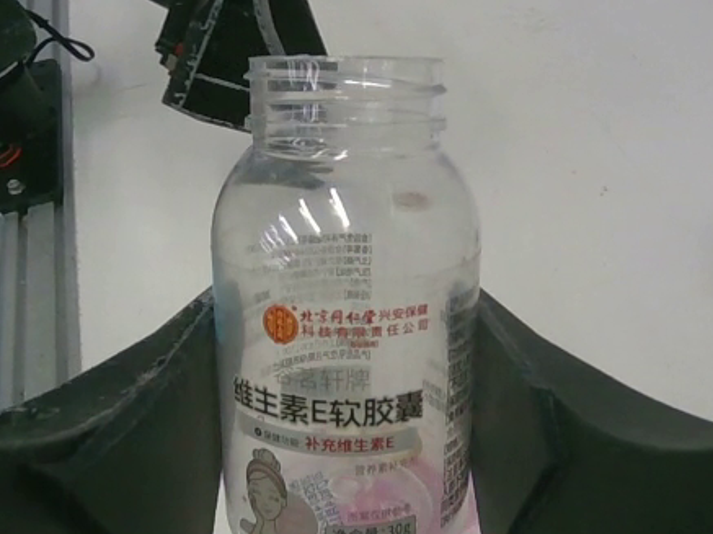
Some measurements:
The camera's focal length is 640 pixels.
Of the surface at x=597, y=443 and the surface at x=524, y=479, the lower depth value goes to the surface at x=597, y=443.
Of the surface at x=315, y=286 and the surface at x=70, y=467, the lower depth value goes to the surface at x=70, y=467.
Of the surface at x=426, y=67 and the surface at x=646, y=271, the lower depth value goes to the surface at x=426, y=67.
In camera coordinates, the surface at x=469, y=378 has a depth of 12.2 cm.
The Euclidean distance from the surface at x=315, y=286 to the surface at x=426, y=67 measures 4.2 cm.
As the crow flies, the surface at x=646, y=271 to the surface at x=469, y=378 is 37.6 cm.
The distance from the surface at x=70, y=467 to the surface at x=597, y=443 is 5.1 cm.
